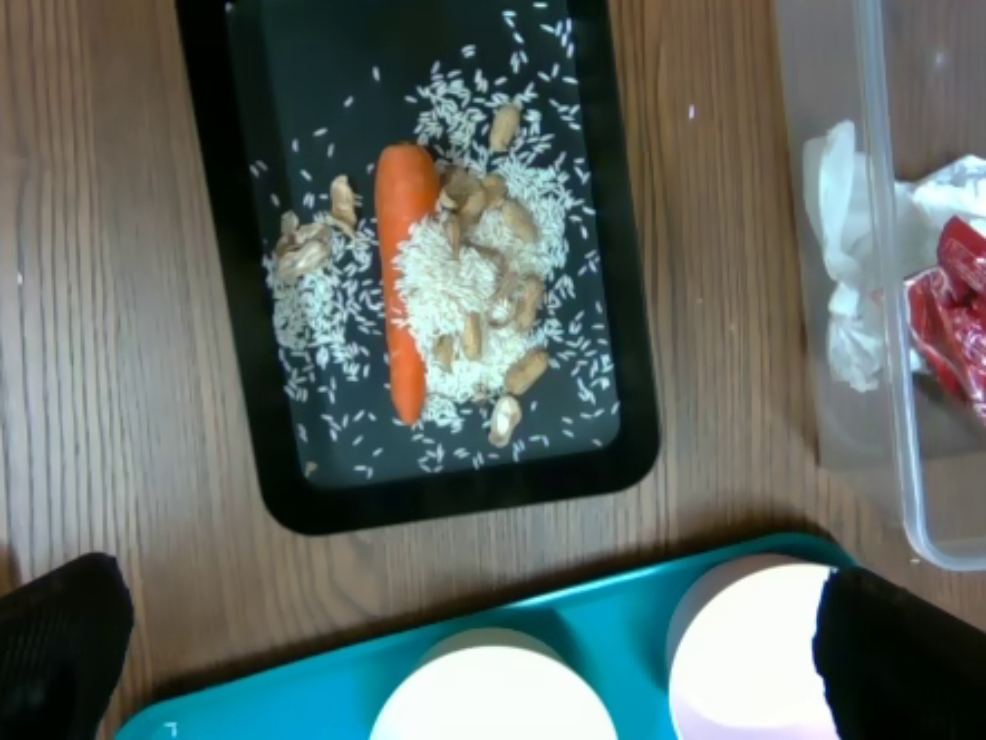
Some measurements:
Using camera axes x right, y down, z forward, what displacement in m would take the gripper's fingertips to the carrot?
(-0.030, -0.105, 0.233)
